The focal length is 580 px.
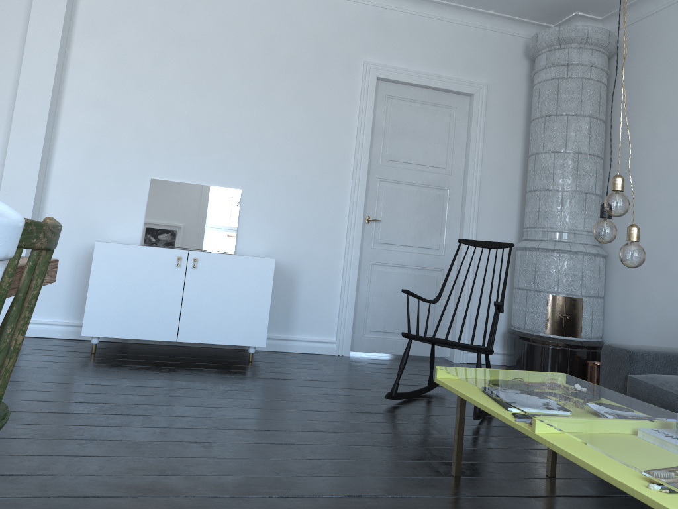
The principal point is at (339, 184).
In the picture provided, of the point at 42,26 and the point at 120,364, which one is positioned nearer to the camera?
the point at 120,364

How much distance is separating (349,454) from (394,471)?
0.22 m

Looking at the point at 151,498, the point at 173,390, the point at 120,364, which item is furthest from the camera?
the point at 120,364

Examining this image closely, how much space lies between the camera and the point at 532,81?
214 inches

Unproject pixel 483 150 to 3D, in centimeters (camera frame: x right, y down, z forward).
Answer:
(129, -31, 524)

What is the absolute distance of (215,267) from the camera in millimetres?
4017

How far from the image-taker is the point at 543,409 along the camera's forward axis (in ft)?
25.0

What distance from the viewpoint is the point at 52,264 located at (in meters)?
1.53

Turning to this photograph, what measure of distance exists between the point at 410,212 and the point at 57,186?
9.23 ft

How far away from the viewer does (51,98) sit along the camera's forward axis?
419cm

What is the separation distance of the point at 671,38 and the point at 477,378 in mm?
4812

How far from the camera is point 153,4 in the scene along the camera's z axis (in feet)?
15.2

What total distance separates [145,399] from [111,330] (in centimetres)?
106

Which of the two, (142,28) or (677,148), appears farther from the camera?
(142,28)

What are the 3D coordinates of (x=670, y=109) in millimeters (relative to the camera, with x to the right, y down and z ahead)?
(2505, -568, 4408)

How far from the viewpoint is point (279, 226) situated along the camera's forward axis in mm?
4718

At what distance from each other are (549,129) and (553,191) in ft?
1.74

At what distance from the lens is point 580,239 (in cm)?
467

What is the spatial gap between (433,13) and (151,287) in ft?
10.9

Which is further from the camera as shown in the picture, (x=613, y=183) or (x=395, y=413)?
(x=395, y=413)

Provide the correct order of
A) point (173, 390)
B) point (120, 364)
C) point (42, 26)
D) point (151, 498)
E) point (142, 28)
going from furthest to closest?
point (142, 28), point (42, 26), point (120, 364), point (173, 390), point (151, 498)

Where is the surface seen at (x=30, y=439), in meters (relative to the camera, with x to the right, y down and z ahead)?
(-1.17, 0.96, 2.20)

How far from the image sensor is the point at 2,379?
1081mm
